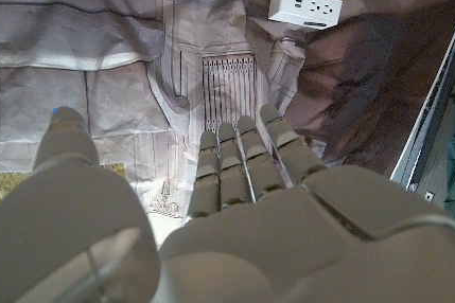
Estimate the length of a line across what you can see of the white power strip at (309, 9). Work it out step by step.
True size ≈ 15.4 cm
Opposite edges: (269, 1), (340, 15)
Apparent size = √((340 - 269)² + (15 - 1)²) = 72 px
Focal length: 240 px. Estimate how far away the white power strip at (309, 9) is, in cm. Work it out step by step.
Distance = focal length · true size / apparent size = 240 · 15.4 / 72 = 51.3 cm
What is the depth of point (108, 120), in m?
0.575
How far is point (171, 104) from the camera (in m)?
0.552
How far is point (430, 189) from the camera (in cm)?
134.4
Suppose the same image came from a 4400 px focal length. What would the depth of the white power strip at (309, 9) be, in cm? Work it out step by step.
Distance = focal length · true size / apparent size = 4400 · 15.4 / 72 = 941.1 cm
